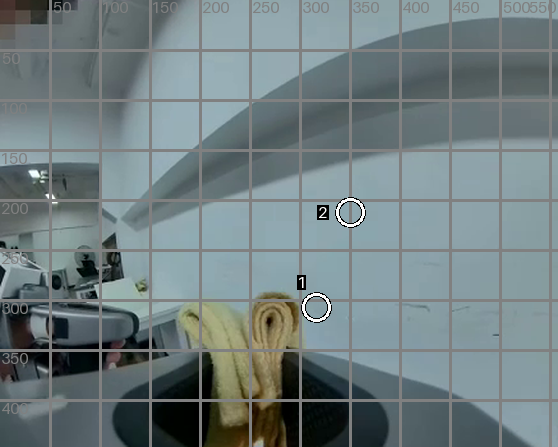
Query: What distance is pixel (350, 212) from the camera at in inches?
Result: 18.7 in.
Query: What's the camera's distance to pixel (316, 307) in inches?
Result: 20.6 in.
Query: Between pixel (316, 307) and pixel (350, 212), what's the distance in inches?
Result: 11.0 in.
